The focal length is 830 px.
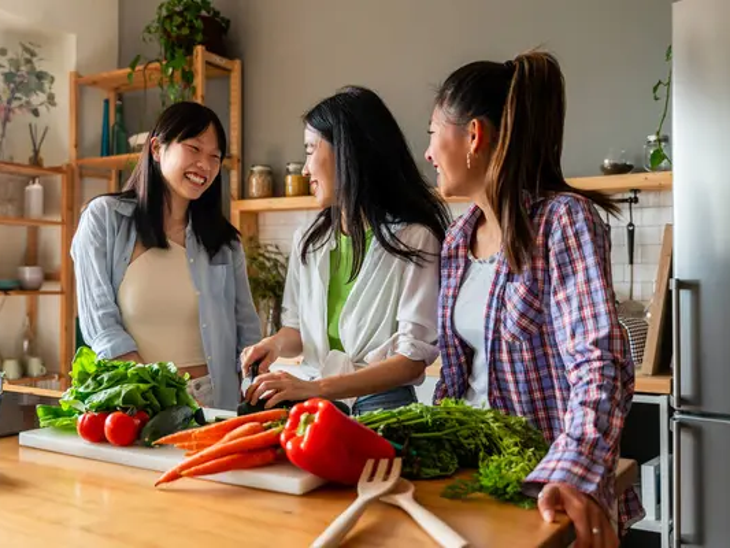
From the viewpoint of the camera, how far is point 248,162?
15.0ft

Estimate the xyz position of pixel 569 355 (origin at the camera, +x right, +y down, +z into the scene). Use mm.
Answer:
(320, 128, 1309)

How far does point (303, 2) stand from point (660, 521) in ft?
10.1

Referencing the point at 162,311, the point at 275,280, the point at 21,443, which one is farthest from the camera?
the point at 275,280

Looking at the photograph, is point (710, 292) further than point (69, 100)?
No

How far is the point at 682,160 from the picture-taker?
2651 mm

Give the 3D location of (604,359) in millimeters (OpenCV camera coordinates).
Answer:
(346, 124, 1207)

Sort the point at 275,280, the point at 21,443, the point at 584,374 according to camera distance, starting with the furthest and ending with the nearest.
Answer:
1. the point at 275,280
2. the point at 21,443
3. the point at 584,374

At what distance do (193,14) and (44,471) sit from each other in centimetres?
346

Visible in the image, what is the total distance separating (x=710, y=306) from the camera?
8.49 ft

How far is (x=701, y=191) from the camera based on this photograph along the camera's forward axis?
261 cm

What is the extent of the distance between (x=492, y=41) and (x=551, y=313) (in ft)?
8.96

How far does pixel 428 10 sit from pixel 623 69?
103 centimetres

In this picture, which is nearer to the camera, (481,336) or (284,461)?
(284,461)

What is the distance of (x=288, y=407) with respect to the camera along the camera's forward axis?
144 cm

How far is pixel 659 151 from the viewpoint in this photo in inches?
126

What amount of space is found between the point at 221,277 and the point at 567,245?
4.28 ft

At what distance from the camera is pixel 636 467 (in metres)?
1.38

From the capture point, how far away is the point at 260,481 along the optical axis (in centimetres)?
120

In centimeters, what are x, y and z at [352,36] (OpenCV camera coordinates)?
(-6, -121, 426)

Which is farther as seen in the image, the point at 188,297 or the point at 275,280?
the point at 275,280

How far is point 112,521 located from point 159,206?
1.43 m

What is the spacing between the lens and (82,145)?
482 centimetres
